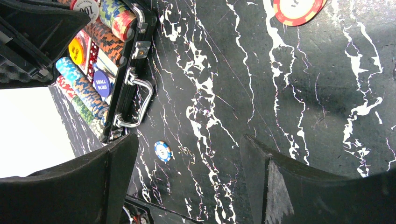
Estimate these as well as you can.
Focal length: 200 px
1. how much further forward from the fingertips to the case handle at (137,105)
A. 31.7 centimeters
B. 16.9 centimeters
B. 16.9 centimeters
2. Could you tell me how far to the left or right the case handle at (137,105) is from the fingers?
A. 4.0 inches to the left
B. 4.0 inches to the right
A. 4.0 inches to the left
